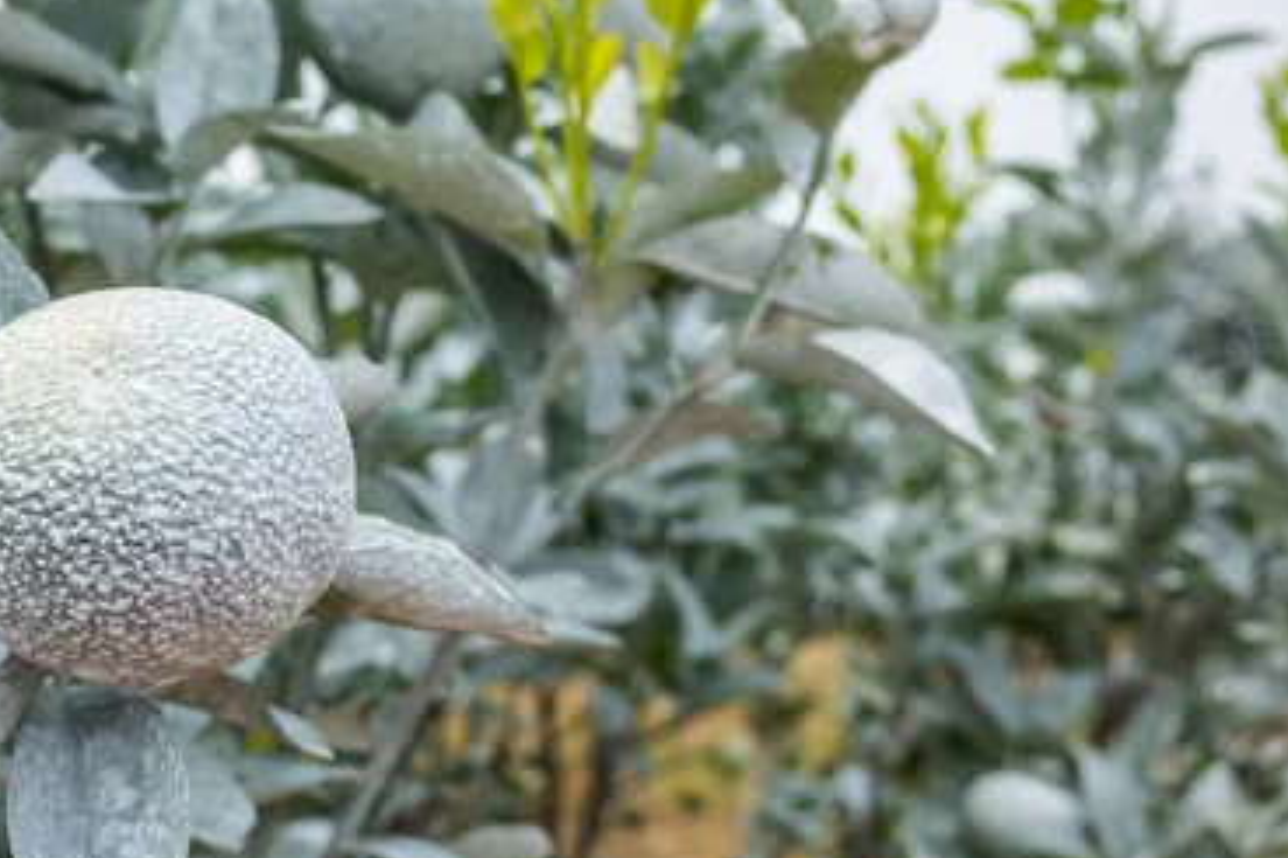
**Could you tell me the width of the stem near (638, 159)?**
0.3 cm

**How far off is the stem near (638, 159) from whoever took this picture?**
59.8 cm

